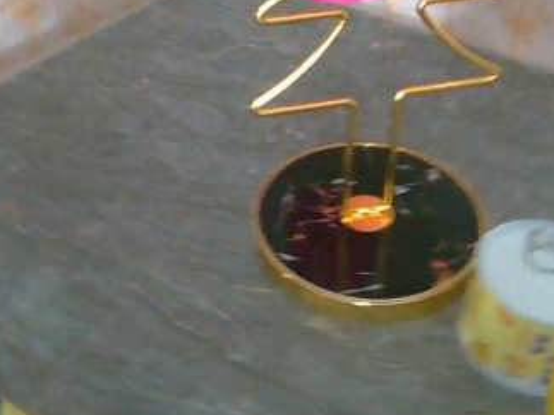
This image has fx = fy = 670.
depth to pixel [409, 206] (cm):
47.9
camera-to-pixel [72, 391] distance (cm):
40.2
estimated 3D distance, pixel [91, 216] to pixel [409, 206] (cm):
23.4
Distance (pixel [222, 304], pixel [208, 275]) (cm):
2.7
pixel [208, 275] depth (cm):
46.4
